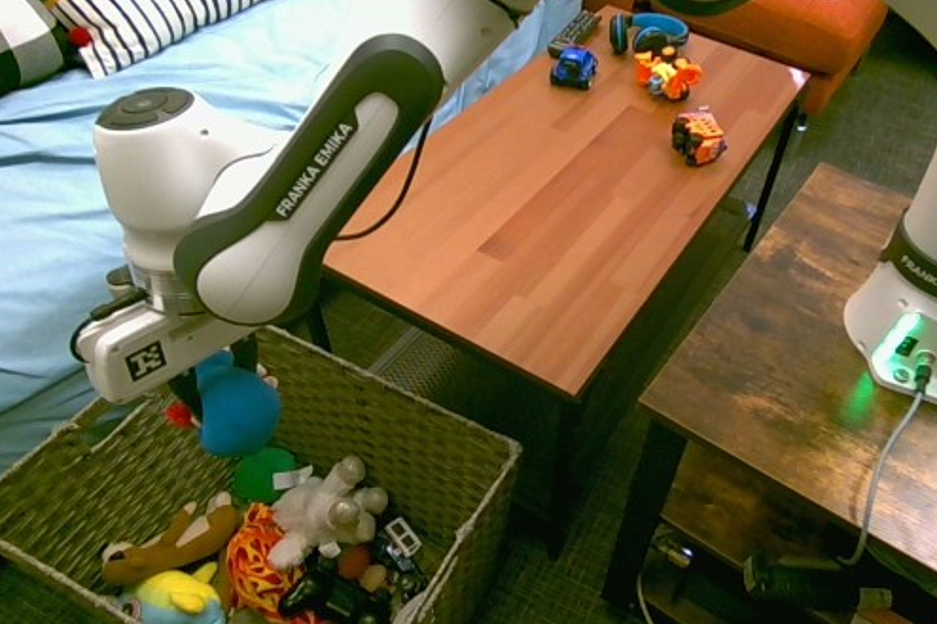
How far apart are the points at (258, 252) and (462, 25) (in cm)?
20.9
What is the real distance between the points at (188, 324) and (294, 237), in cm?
22.9
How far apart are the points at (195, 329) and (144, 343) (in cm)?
4.5
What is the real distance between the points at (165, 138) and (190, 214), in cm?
6.5
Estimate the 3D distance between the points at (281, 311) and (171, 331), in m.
0.185
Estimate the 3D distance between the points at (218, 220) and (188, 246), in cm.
3.2
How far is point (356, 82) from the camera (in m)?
0.472
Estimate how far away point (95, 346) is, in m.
0.617
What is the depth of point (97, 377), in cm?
63.3
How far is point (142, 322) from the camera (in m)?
0.632
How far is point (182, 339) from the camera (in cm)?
67.2
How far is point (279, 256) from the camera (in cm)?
52.0
